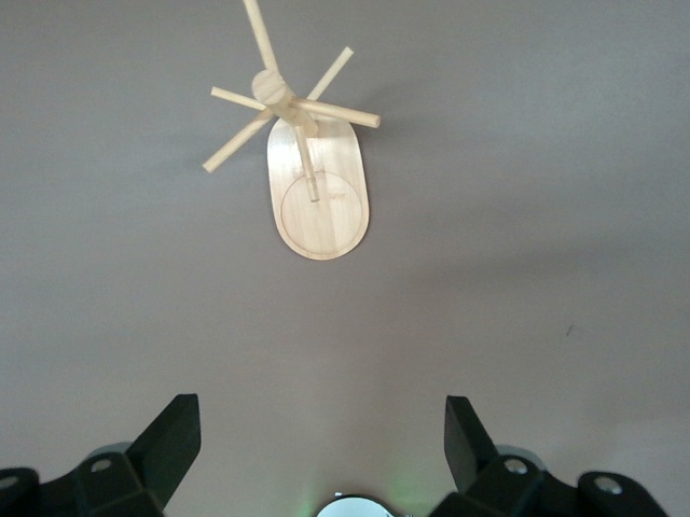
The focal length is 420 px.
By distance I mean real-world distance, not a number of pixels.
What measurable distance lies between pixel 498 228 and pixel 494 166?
0.091 metres

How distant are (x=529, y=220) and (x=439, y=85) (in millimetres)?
235

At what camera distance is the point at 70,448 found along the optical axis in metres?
0.706

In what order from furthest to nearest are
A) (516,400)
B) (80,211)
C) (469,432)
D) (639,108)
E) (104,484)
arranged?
(516,400) → (80,211) → (639,108) → (469,432) → (104,484)

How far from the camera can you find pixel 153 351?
0.667 meters

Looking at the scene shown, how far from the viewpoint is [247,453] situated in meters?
0.703

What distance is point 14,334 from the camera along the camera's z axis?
0.664 m

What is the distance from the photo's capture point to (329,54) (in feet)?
1.882

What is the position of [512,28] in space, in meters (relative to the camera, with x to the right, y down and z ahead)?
(0.223, -0.319, 0.563)

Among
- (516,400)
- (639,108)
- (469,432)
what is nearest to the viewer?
(469,432)

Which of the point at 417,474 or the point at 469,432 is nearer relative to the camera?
the point at 469,432

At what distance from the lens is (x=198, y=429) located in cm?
15.3

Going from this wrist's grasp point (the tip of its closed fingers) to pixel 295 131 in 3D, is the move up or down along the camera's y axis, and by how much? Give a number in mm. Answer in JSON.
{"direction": "up", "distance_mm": 203}

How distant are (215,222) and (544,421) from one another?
2.023 feet

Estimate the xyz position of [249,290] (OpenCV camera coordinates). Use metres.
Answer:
(-0.152, 0.042, 0.644)

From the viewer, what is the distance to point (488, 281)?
0.635 metres

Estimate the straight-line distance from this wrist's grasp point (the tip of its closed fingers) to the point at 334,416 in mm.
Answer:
555

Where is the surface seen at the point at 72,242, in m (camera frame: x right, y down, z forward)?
(-0.420, -0.031, 0.632)

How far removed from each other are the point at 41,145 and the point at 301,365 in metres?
0.505

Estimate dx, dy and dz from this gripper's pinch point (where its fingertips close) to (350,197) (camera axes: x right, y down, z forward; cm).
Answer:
(1.4, -15.7, 43.8)

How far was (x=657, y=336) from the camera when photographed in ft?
2.130

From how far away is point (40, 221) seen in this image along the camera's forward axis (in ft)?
2.053

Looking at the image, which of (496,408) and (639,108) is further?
(496,408)

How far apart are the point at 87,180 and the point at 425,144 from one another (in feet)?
1.632

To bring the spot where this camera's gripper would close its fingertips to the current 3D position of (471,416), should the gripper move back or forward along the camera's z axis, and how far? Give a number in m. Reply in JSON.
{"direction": "back", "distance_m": 0.031}

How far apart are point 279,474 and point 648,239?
0.697 meters
